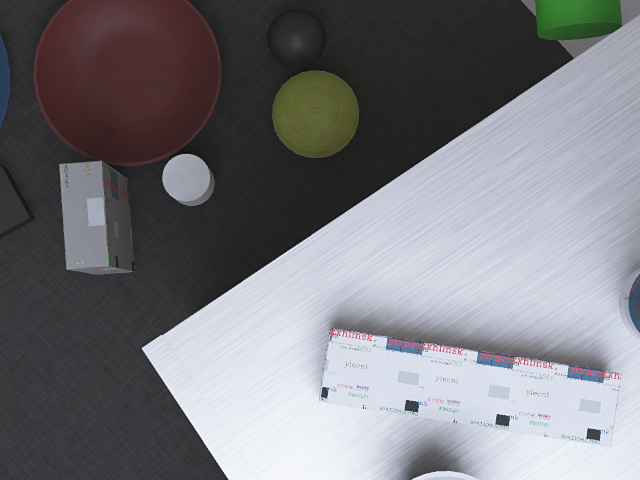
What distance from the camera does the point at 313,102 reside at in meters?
1.283

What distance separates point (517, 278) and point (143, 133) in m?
0.535

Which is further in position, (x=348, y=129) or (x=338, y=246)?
(x=348, y=129)

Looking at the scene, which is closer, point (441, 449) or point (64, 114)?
point (441, 449)

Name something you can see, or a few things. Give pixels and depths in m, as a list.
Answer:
- cylinder (188, 179): 1.300 m

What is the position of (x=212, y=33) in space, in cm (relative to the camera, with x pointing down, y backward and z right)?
(-19.6, -132.9, -10.2)

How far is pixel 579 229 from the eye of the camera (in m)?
0.930

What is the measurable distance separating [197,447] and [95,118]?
0.332 metres

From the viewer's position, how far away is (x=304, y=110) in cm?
128.4

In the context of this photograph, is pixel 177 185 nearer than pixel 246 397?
No

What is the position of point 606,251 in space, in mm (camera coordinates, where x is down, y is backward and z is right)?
(8, -929, 191)

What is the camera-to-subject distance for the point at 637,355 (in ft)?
3.037

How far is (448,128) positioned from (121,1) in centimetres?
33.9

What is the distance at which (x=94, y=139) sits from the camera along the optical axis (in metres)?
1.342

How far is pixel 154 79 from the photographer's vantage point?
4.451ft

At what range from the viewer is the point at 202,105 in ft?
4.390

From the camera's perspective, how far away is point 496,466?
36.30 inches

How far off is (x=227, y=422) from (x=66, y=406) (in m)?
0.460
